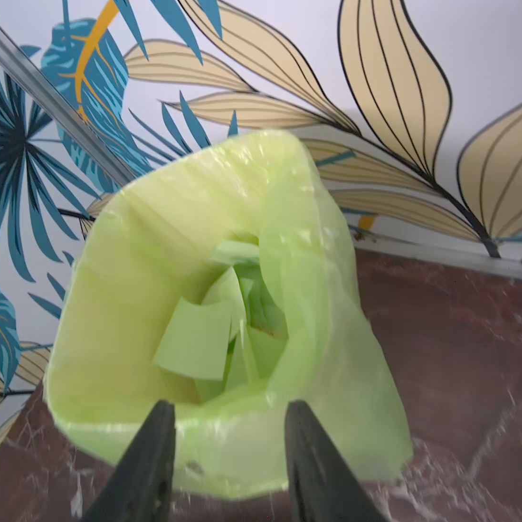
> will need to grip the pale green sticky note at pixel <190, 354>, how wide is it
6.9 cm
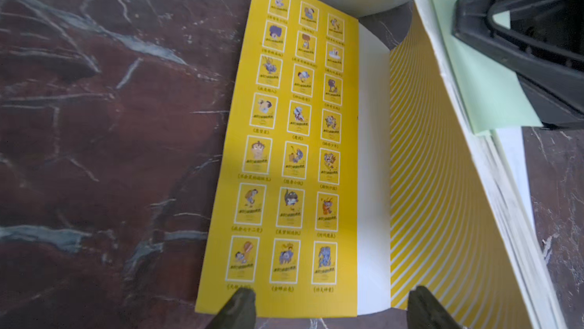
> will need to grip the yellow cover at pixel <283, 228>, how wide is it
8.9 cm
